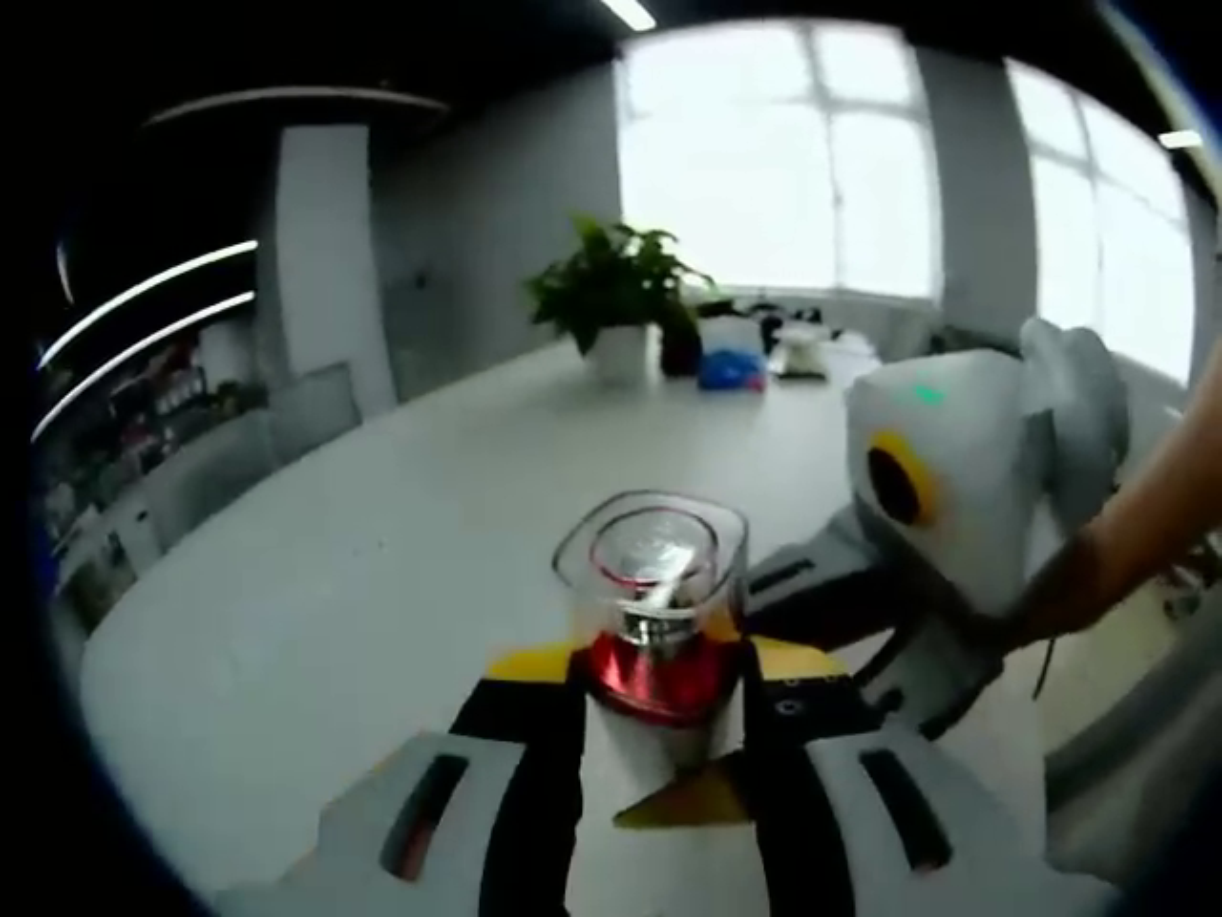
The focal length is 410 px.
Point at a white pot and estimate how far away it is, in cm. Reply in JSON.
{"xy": [617, 358], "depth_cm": 78.6}
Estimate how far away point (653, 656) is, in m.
0.092
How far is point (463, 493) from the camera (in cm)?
46.2
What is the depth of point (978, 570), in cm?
6.7
